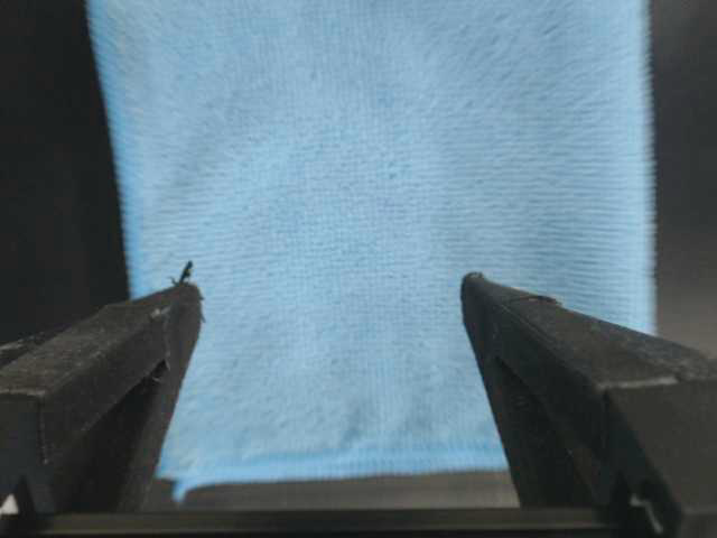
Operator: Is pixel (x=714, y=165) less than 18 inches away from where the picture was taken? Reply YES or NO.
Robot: YES
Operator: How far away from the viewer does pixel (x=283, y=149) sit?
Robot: Approximately 8.2 inches
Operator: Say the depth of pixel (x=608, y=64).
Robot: Approximately 7.8 inches
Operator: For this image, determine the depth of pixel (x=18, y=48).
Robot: Approximately 8.4 inches
